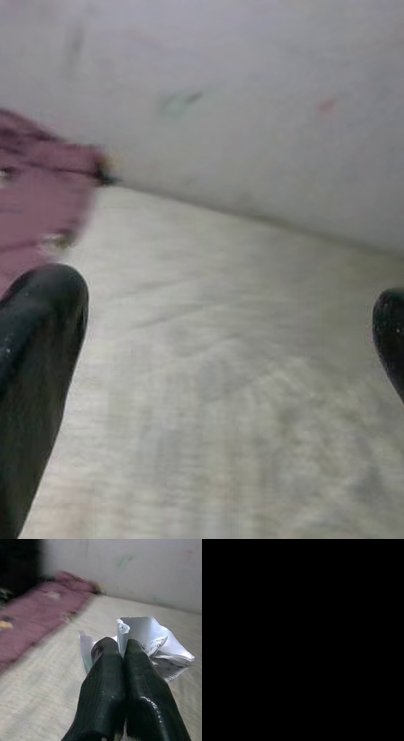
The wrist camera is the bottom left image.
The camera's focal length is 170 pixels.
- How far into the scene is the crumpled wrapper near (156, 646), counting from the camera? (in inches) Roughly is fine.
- About 4 in.
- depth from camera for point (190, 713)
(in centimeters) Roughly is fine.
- Point (190, 713) sits about 54 cm away.
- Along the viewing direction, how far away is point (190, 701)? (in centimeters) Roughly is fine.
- About 57 cm from the camera.
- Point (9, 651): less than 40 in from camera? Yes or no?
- Yes.
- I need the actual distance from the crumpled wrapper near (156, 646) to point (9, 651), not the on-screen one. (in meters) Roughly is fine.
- It comes to 0.69 m.
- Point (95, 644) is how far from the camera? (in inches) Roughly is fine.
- About 4 in from the camera.
